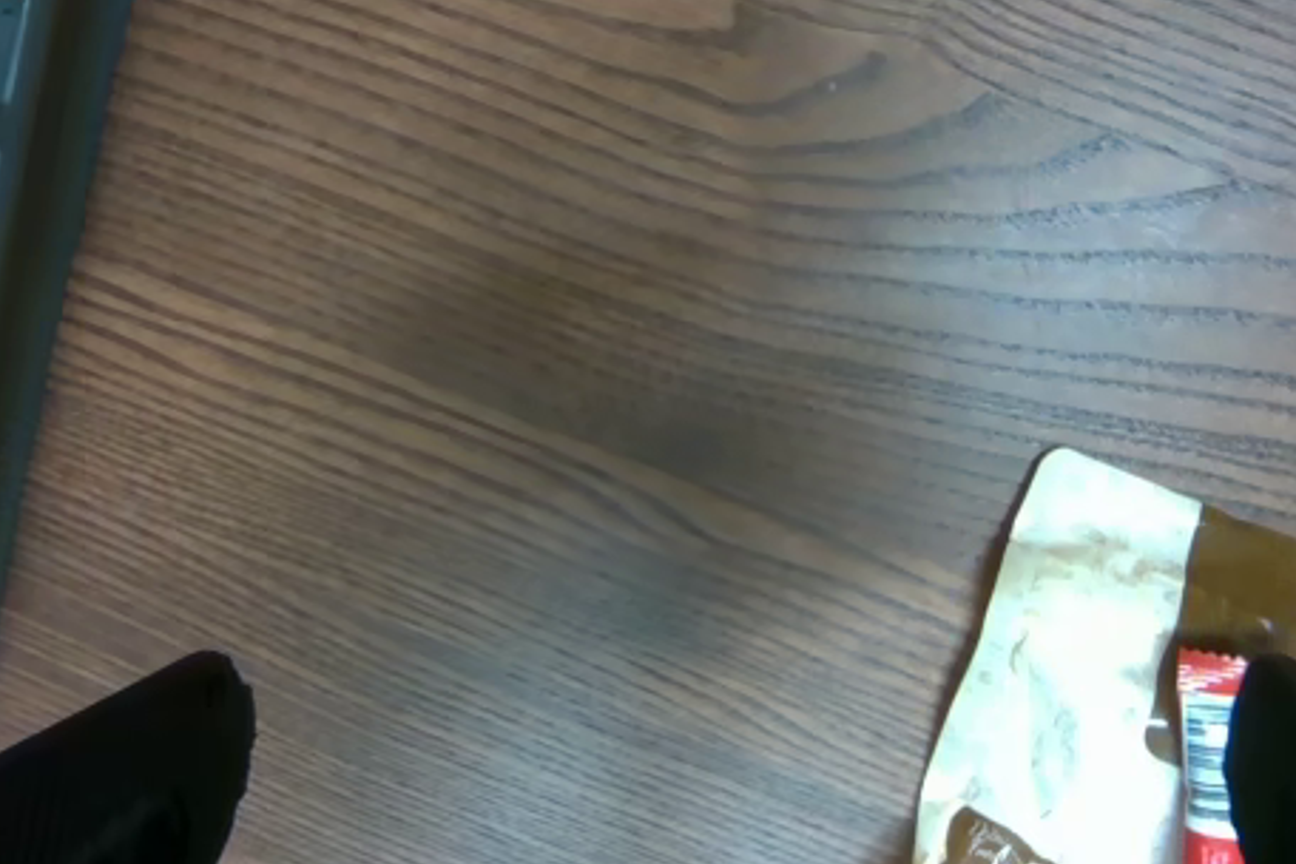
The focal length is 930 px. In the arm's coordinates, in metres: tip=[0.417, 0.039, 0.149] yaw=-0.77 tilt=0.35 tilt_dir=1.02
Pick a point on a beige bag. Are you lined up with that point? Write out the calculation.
Beige bag: at (1107, 649)
Spot straight below the gripper: (770, 441)
Error right in the picture: about 0.090 m
Error up in the picture: about -0.053 m
Picture right, in the arm's axes = (cos(yaw), sin(yaw)) = (cos(-0.77), sin(-0.77)) = (0.718, -0.696)
Picture up, in the arm's axes = (-sin(yaw), cos(yaw)) = (0.696, 0.718)
Move = error right * picture right + error up * picture up = 0.090 * (0.718, -0.696) + (-0.053) * (0.696, 0.718) = (0.028, -0.101) m
New position = tip + move = (0.417, 0.039) + (0.028, -0.101) = (0.445, -0.062) m
Length of the move = sqrt(0.028^2 + (-0.101)^2) = 0.105 m
Lined up (within 0.02 m)? 0.105 >= 0.02, so no
